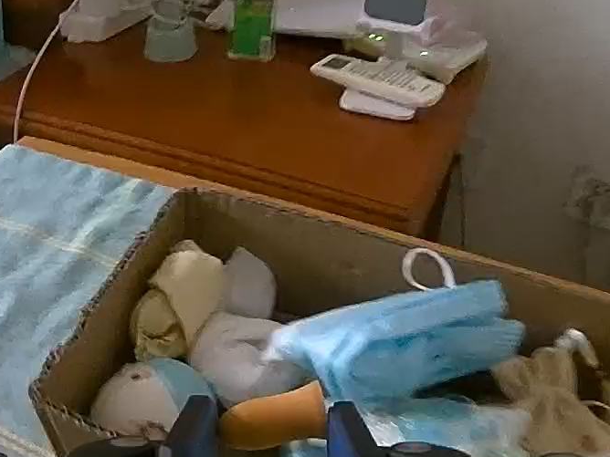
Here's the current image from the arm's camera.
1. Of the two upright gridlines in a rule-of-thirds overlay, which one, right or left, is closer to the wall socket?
right
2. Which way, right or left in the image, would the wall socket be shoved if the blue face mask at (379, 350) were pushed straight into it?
right
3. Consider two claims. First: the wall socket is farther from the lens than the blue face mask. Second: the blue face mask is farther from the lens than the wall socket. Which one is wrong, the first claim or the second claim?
the second claim
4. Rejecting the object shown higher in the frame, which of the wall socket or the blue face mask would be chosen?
the blue face mask
